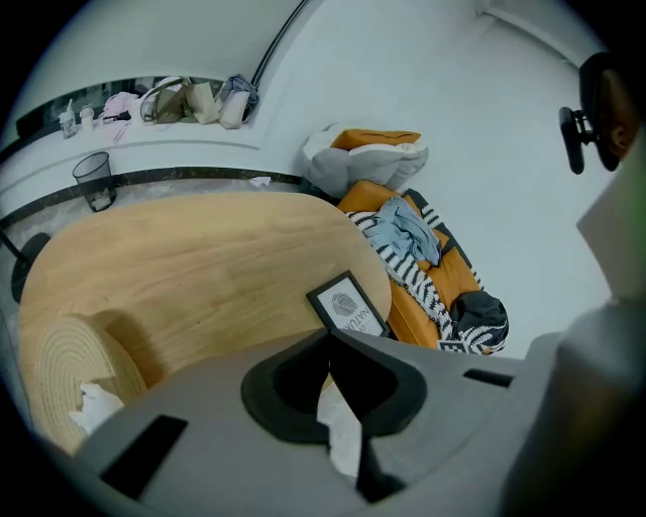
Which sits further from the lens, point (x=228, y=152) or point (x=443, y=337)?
Point (x=228, y=152).

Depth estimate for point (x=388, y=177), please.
761 mm.

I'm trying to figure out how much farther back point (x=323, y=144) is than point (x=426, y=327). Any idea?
210 mm.

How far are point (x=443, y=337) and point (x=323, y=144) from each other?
1335 mm.

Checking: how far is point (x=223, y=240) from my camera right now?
279 mm.

